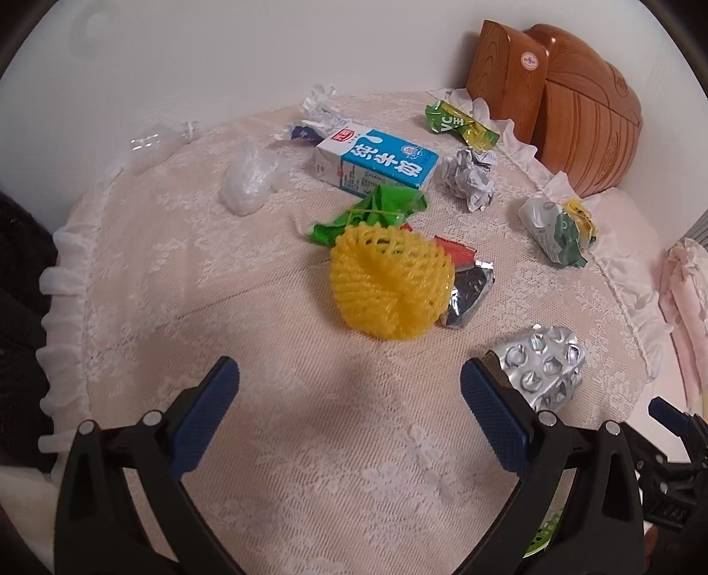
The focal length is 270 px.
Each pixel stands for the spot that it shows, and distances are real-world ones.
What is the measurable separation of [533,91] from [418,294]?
52.4 centimetres

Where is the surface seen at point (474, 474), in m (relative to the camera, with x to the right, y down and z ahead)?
(0.089, 0.132, 0.145)

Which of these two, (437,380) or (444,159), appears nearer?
(437,380)

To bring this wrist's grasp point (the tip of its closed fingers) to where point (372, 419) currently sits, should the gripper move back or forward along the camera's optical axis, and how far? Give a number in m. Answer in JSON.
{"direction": "forward", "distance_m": 0.036}

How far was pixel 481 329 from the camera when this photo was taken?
0.646 ft

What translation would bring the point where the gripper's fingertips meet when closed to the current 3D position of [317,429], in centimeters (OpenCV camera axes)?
(-2.0, 5.8, 3.2)

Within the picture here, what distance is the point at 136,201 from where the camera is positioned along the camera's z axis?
0.254m

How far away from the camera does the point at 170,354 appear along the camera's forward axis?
0.179 m

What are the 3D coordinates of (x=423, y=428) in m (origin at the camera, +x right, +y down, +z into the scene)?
(0.051, 0.095, 0.162)

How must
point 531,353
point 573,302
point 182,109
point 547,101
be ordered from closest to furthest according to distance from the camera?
point 531,353, point 573,302, point 182,109, point 547,101

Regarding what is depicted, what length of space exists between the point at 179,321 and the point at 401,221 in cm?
19.2

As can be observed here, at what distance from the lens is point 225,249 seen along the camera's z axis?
0.226m

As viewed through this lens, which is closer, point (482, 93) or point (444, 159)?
point (444, 159)

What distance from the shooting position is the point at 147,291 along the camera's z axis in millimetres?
203

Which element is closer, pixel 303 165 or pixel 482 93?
pixel 303 165

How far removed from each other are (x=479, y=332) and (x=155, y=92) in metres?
0.478

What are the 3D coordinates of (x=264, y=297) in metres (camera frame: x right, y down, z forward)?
(-0.066, 0.007, 0.206)

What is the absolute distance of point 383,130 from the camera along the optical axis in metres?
0.322

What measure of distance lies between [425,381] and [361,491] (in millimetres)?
89

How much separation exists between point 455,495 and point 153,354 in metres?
0.254

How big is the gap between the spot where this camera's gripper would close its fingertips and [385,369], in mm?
62

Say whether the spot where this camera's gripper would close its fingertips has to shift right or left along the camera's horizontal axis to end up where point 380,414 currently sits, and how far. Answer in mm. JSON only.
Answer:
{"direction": "right", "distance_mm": 22}

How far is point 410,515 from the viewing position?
0.434ft

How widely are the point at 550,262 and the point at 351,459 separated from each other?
0.266 m

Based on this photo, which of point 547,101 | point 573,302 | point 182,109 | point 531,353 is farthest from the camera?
point 547,101

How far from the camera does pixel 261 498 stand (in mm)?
136

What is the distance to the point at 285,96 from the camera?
335 millimetres
